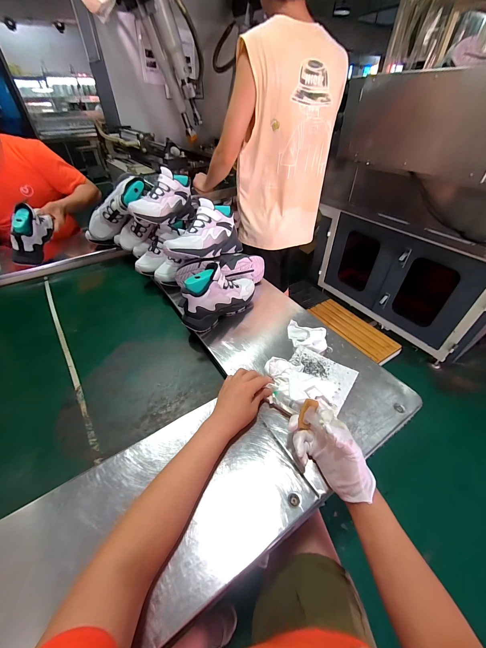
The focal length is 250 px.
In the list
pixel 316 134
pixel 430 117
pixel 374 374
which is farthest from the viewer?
pixel 430 117

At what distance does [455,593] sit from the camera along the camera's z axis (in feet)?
4.087

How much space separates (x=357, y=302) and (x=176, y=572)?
1750 millimetres

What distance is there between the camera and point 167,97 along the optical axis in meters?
1.337

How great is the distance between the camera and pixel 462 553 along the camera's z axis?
49.49 inches

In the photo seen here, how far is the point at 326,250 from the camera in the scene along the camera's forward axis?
1.779 m

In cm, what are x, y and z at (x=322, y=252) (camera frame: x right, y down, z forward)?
(57.2, -51.7, 181.6)

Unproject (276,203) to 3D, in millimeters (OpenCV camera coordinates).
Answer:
(127, -449, 940)

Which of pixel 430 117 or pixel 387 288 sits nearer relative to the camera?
pixel 430 117

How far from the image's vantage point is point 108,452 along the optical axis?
0.453m

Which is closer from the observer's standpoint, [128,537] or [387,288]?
[128,537]

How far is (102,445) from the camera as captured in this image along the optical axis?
46.0 cm

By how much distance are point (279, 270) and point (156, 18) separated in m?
1.052

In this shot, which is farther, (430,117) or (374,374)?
(430,117)

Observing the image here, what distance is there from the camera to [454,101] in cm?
93.5

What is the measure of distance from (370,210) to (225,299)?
122.7cm

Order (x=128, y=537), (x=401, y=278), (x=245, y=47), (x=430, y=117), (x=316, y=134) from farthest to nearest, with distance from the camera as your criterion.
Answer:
(x=401, y=278) → (x=430, y=117) → (x=316, y=134) → (x=245, y=47) → (x=128, y=537)

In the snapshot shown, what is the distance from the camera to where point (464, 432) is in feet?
4.722

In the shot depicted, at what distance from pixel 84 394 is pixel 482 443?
1.907 metres

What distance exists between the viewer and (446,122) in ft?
3.231

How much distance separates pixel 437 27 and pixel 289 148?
1.115 meters

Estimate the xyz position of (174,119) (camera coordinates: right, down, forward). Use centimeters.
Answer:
(-38.1, -113.8, 140.1)

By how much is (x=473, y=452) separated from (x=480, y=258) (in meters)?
1.069
